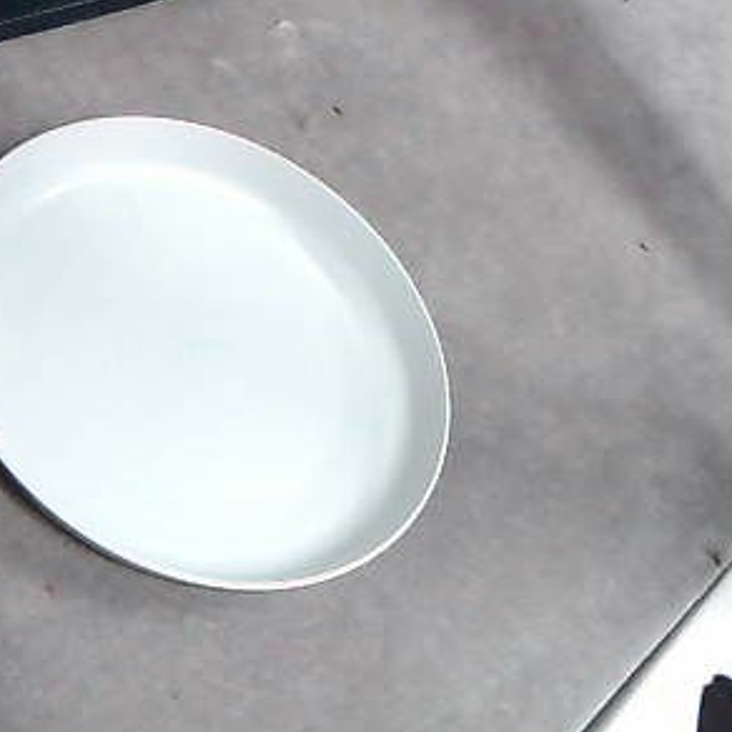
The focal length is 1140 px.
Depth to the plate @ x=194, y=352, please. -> 404 mm
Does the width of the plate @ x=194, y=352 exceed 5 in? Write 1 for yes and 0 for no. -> 1
